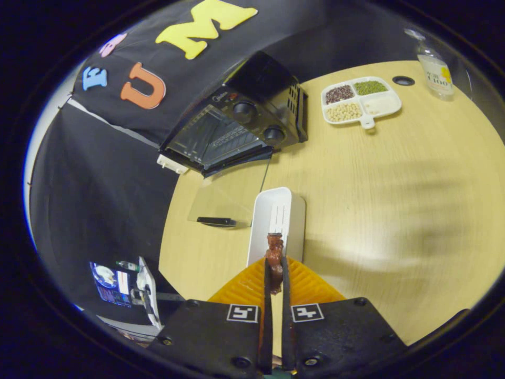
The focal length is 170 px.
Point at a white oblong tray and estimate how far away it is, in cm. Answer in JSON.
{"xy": [289, 211], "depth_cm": 22.0}
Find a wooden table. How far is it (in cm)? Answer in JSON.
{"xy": [399, 211], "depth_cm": 17.7}
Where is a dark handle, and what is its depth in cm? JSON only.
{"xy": [215, 221], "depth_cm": 31.6}
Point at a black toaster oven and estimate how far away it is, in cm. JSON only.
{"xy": [246, 121], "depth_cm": 25.0}
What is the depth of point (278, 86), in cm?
27.5
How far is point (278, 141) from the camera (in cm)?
29.0
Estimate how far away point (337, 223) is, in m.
0.22
